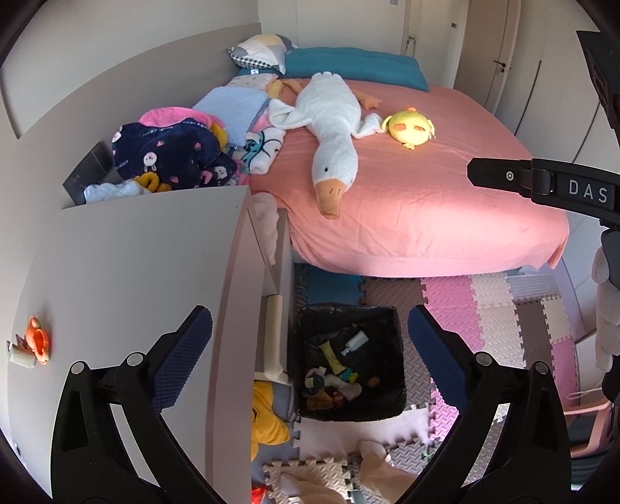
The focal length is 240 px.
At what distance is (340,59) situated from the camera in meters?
1.299

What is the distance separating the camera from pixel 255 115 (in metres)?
0.773

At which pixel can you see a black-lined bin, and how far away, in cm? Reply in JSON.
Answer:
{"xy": [396, 348], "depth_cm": 69.4}

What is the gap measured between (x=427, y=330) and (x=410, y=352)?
2.995 ft

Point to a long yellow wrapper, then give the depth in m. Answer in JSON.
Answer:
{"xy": [332, 357], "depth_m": 0.818}

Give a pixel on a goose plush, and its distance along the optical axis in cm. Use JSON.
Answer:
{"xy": [334, 127], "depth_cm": 74.2}

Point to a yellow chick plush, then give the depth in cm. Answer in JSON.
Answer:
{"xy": [409, 127], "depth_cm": 80.9}

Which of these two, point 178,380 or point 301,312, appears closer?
point 178,380

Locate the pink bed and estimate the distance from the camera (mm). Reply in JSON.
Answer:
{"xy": [426, 217], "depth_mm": 723}

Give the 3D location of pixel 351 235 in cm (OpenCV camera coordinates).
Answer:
(13.2, -3.7, 77.8)

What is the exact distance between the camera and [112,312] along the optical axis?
0.635 ft

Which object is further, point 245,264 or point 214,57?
point 214,57

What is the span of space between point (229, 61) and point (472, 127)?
5.198ft

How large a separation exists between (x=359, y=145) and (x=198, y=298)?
2.661 ft

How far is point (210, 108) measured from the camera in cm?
71.5

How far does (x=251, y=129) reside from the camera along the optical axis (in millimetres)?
746

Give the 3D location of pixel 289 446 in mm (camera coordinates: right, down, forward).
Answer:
(-78, 728, 644)

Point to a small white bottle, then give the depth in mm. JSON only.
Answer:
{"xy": [357, 340], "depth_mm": 846}

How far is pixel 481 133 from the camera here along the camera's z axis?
1001 mm

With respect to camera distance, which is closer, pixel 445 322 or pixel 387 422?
pixel 387 422

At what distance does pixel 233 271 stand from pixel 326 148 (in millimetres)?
556

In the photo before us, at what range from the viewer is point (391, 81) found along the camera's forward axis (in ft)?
4.464

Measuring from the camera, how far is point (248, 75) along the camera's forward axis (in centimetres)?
123.0
